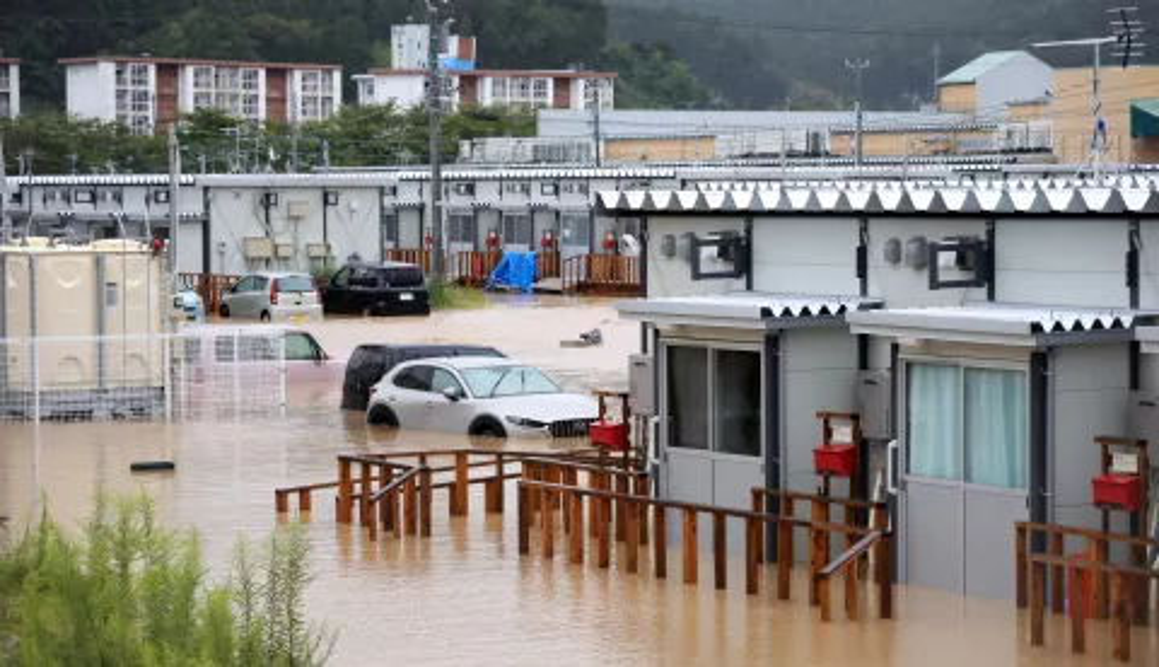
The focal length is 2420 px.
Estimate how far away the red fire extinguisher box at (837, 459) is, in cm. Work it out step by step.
Edges: (813, 459), (856, 459)
Physical size ≈ 38.7 cm
Size in the image = 856 - 813 = 43 px
Distance = focal length · physical size / size in the image = 2420 · 38.7 / 43 = 2178.0 cm
